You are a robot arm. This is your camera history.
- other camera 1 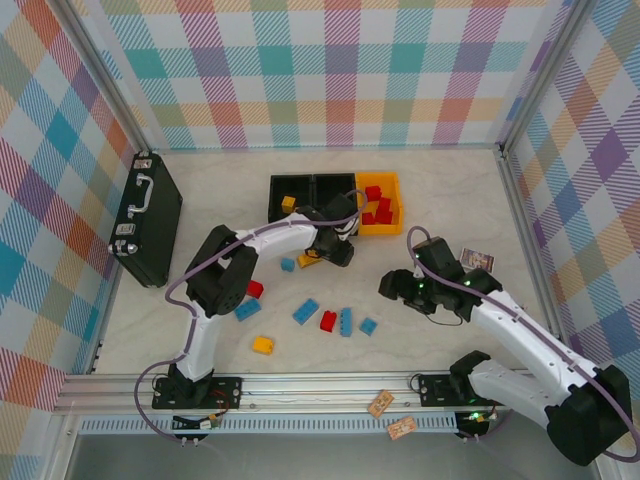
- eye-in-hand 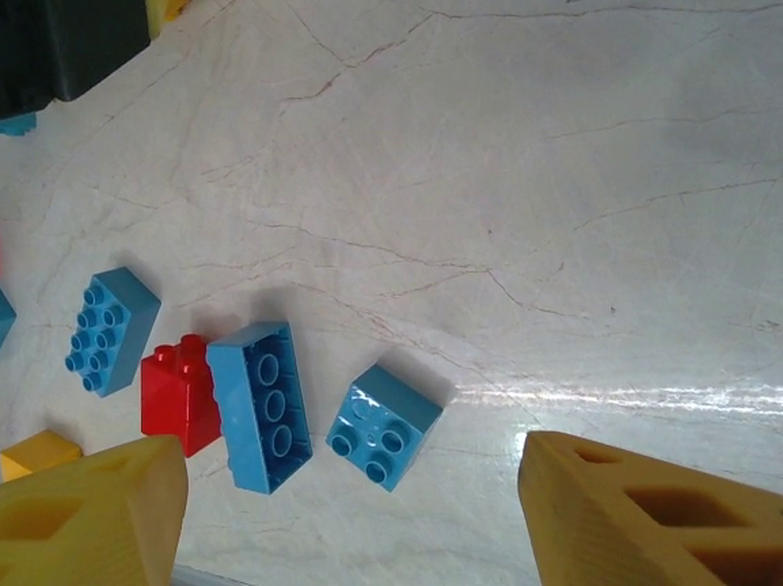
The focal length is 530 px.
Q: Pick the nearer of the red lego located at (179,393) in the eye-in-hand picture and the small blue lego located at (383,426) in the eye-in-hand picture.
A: the small blue lego
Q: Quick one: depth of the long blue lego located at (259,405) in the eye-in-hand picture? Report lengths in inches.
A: 8.6 inches
